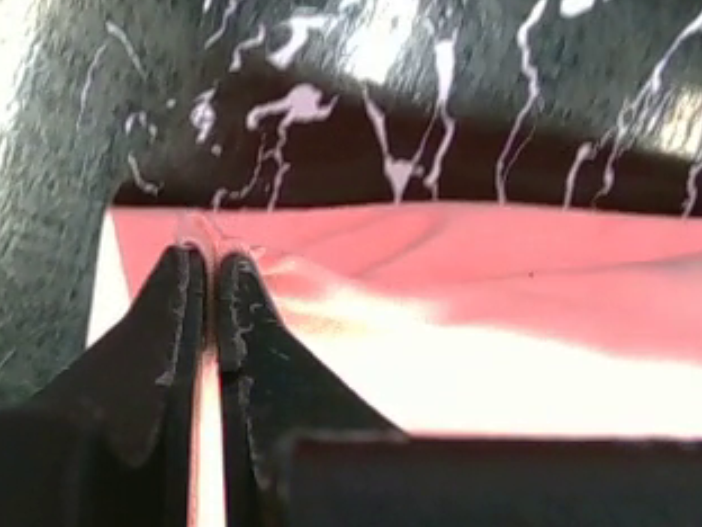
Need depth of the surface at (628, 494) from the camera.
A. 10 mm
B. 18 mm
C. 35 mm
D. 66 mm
C. 35 mm
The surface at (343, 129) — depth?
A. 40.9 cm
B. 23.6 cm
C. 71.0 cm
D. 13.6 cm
B. 23.6 cm
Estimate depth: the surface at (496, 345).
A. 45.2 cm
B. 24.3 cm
B. 24.3 cm
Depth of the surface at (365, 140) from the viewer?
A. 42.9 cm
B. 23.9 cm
B. 23.9 cm
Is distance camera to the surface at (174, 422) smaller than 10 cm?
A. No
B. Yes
B. Yes
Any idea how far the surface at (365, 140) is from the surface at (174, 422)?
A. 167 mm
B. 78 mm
A. 167 mm
